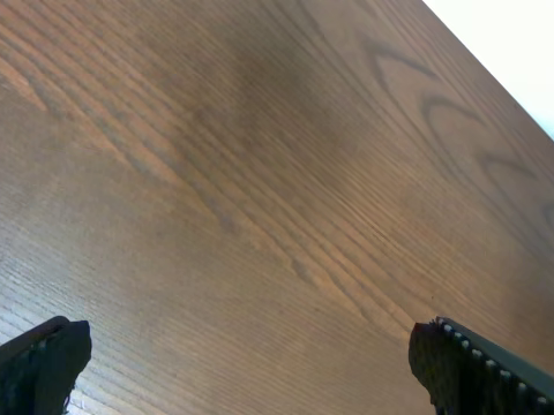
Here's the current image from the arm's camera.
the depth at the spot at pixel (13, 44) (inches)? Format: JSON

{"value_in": 10.4}

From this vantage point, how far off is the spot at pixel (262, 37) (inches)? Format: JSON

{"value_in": 13.9}

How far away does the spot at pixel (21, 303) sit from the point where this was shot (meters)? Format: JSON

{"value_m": 0.260}

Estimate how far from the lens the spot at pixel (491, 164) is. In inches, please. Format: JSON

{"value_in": 18.8}

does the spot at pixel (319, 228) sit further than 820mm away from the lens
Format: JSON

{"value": false}

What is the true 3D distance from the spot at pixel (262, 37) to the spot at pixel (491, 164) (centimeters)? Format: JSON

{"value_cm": 32.4}

